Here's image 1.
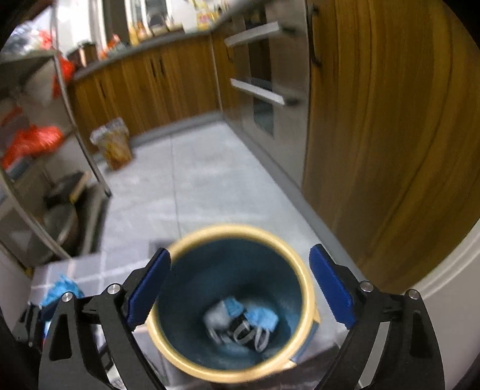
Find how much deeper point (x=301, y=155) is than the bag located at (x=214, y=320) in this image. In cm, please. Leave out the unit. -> 13.5
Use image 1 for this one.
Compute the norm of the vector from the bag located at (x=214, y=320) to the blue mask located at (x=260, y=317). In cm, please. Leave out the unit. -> 12.4
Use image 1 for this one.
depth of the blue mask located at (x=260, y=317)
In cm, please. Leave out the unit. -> 37.0
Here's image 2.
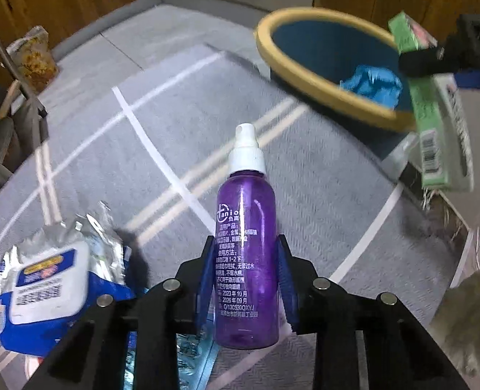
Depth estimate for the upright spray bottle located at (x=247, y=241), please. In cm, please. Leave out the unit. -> 10.0
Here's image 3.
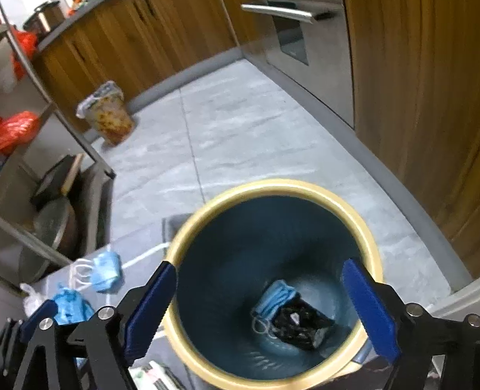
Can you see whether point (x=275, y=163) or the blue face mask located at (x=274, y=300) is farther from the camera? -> point (x=275, y=163)
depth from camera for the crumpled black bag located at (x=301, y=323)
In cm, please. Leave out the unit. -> 36.0
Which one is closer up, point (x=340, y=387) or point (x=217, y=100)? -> point (x=340, y=387)
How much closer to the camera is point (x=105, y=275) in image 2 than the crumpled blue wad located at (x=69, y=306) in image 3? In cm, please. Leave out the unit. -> 17.5
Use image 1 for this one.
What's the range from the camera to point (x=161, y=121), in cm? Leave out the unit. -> 128.4
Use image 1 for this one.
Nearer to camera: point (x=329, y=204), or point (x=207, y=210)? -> point (x=329, y=204)
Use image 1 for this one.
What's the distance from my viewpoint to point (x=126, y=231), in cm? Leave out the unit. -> 70.4
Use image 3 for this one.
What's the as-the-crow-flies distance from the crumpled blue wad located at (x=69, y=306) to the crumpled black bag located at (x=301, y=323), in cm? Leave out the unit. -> 40.3
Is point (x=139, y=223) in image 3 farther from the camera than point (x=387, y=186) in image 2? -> yep
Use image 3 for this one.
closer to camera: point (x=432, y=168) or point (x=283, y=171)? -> point (x=432, y=168)
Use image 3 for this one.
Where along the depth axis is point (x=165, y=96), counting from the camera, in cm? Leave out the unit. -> 136.8
